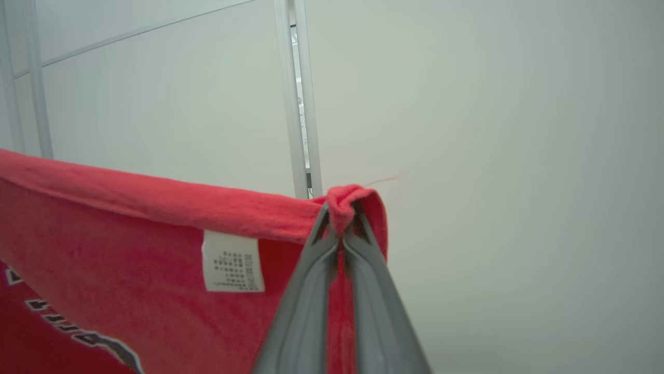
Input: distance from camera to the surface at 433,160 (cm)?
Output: I'd say 67.4cm.
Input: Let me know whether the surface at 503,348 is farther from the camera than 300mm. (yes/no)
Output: Yes.
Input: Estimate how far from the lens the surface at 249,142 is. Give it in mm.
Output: Somewhere near 759mm.
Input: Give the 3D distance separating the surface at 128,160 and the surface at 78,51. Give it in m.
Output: About 0.417m apart.
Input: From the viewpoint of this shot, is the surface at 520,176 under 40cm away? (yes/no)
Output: No.
